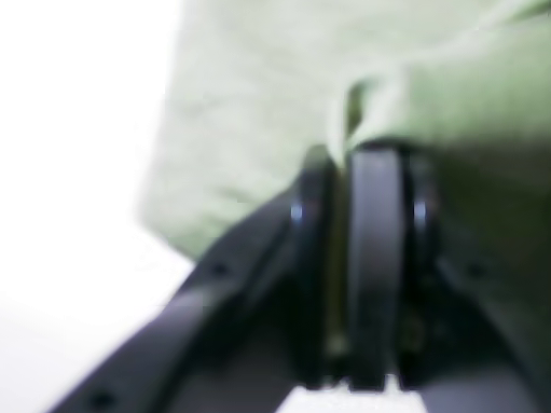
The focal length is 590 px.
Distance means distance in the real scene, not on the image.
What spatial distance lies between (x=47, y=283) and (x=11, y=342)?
35 mm

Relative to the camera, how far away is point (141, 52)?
297 millimetres

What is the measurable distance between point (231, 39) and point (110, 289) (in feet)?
0.420

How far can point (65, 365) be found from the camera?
29.0cm

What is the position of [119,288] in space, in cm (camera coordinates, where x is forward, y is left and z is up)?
(28.4, 7.1, -3.8)

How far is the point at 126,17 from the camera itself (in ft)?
0.997

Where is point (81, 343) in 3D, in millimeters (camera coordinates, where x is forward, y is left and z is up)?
(288, 90, -65)

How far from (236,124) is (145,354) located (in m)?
0.190

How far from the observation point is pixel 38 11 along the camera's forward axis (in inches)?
12.95

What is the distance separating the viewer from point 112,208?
29.1cm

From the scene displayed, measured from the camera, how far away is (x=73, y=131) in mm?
307

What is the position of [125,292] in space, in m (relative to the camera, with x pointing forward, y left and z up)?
(0.282, 0.068, -0.040)

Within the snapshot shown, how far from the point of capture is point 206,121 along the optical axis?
0.855 feet

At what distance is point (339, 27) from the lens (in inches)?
9.54

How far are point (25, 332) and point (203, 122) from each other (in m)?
0.139

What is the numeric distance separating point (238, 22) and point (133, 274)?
0.124m

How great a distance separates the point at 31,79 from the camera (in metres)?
0.324
